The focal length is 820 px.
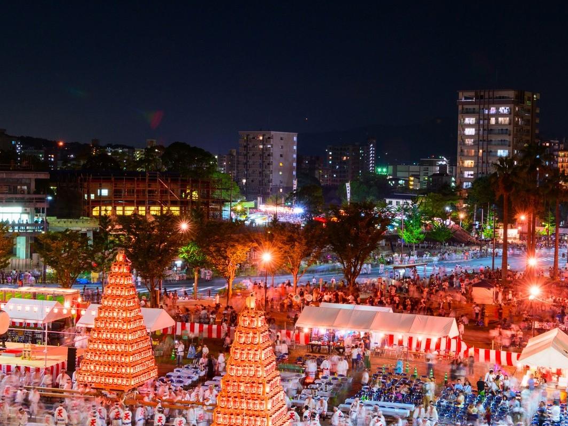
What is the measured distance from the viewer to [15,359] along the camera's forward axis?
103 feet

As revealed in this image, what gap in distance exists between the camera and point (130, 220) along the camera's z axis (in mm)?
46423

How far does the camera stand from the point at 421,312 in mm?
43158

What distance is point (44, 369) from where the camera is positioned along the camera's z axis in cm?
2975

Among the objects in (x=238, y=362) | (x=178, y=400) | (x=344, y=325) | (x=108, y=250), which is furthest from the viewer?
(x=108, y=250)

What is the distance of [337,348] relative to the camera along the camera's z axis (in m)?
35.1

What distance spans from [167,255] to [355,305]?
11757 mm

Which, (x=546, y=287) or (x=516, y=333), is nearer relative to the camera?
(x=516, y=333)

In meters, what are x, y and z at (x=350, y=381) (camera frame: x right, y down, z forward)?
(2.55, 6.42, 31.18)

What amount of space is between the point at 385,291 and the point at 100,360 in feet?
88.0

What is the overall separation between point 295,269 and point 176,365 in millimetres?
18391

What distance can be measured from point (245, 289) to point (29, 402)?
24.8m

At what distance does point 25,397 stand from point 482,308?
25916 mm

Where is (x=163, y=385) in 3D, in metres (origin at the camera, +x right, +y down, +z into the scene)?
(-4.07, 5.82, 27.29)

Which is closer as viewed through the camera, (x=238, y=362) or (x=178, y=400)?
(x=238, y=362)

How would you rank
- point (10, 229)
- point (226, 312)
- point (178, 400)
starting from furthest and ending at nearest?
point (10, 229) → point (226, 312) → point (178, 400)

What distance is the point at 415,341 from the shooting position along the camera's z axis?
34915 mm

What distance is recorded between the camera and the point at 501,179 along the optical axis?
5697 cm

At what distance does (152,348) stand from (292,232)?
1827 cm

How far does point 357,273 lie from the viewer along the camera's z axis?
167 ft

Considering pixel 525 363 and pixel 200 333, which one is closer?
pixel 525 363

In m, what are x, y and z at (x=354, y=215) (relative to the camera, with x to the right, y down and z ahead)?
(4.31, 0.16, 50.40)

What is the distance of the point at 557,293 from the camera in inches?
1971
